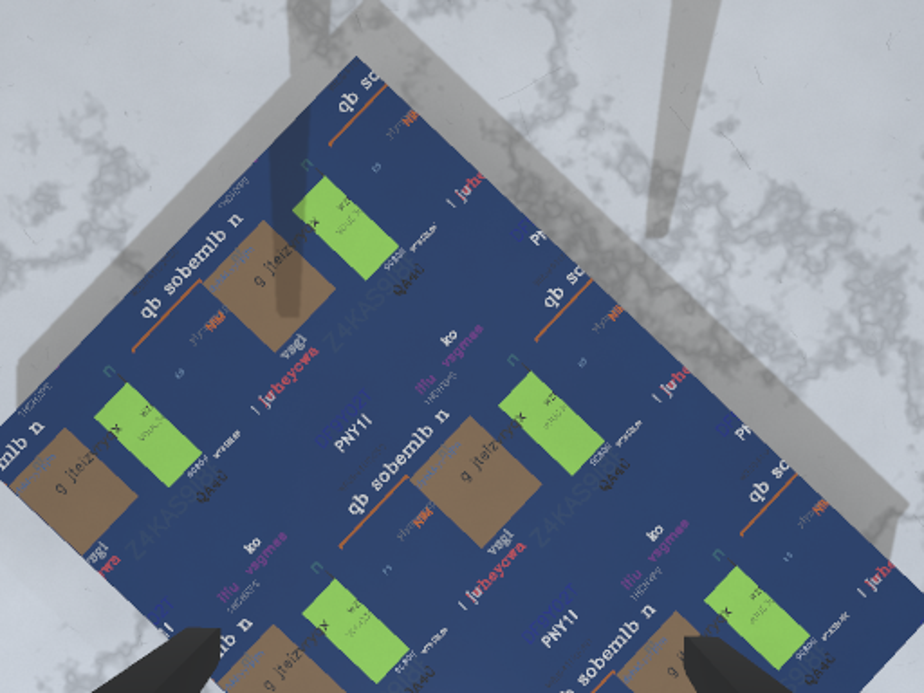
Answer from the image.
From the end effector fingertips to the spot at pixel (892, 634) it is 14 cm.
The off-center distance of the spot at pixel (64, 435) from the gripper centerline is 11 cm to the left.
For alignment with the spot at pixel (885, 475), the direction of travel is right.
The approach depth from the fingertips to the book is about 5 cm.
The end effector points straight at the book after shifting 1 cm to the left and 3 cm up.
Relative to the camera, the spot at pixel (64, 435) sits at a depth of 17 cm.
In the eye-in-hand camera, the up/down gap between the gripper's aim and the spot at pixel (64, 435) is 4 cm up.
